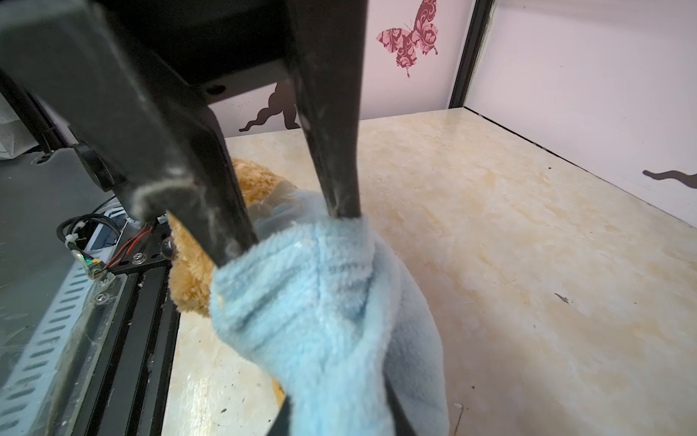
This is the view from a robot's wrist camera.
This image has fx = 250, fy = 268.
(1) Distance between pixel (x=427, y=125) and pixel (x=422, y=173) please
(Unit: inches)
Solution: Approximately 9 in
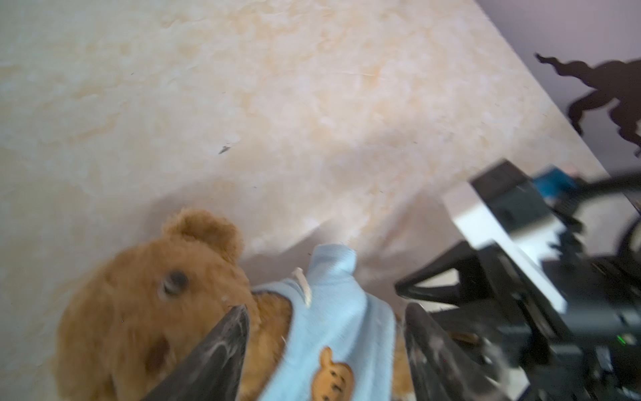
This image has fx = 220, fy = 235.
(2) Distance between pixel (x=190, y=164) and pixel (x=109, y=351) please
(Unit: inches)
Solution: Approximately 7 in
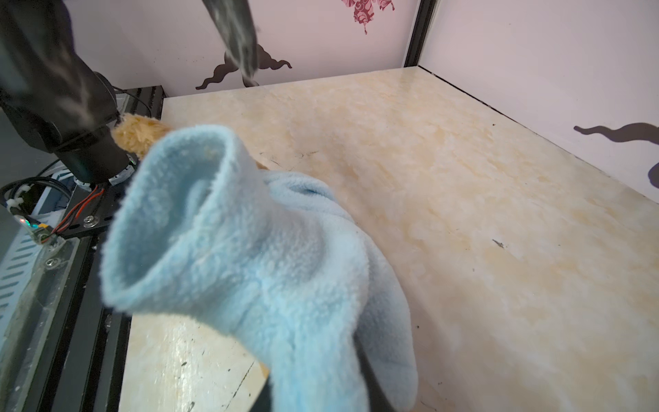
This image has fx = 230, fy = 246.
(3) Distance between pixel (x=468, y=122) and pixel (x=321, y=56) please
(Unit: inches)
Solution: Approximately 16 in
